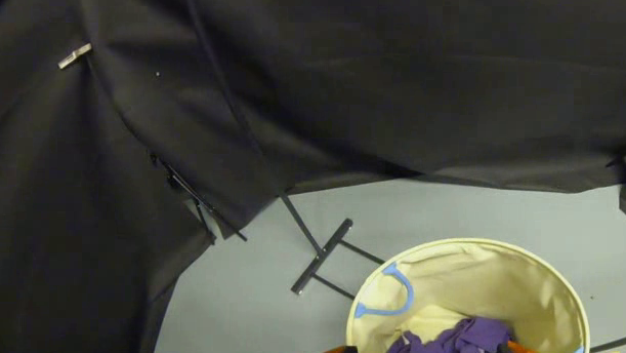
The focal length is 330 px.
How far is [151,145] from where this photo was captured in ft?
3.33

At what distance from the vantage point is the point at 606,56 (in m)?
0.50

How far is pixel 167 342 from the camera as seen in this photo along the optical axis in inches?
44.53

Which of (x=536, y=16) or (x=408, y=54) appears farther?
(x=408, y=54)

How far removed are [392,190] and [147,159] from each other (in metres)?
0.90

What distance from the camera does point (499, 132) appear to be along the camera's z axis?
2.681 ft

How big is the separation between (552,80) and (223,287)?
134.2cm

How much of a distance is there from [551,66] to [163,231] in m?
1.40

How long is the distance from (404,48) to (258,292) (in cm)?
99.9

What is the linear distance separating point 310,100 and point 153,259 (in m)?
0.93

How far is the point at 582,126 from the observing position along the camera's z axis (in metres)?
0.71

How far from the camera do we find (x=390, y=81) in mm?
756

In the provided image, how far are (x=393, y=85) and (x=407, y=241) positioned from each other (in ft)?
1.94

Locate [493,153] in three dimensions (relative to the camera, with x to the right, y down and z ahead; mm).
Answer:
(544, -89, 890)

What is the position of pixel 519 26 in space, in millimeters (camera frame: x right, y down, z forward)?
(407, -388, 535)

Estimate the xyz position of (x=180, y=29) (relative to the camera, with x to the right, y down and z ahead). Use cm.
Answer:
(-38.1, -42.2, 72.7)

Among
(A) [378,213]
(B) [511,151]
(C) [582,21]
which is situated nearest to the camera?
(C) [582,21]

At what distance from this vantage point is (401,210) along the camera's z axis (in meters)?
1.12

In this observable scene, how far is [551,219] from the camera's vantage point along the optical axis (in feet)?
2.99

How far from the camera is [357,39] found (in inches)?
26.65

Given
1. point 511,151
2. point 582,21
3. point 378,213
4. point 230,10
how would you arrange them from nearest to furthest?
point 582,21
point 230,10
point 511,151
point 378,213

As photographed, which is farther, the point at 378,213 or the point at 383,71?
the point at 378,213
